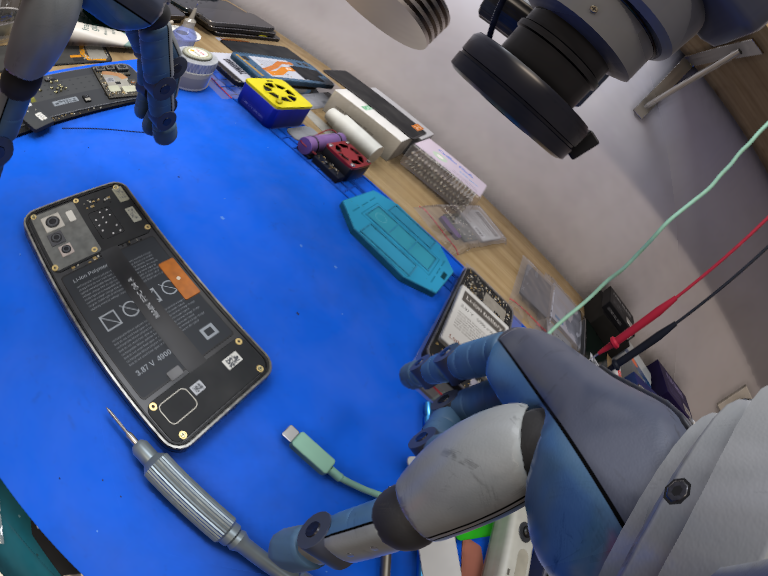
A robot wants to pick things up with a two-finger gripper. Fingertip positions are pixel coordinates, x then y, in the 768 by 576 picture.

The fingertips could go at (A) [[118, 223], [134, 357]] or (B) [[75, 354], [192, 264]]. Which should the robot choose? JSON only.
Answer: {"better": "B", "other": "too_narrow"}

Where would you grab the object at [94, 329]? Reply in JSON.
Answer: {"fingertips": [[63, 335], [193, 264]]}

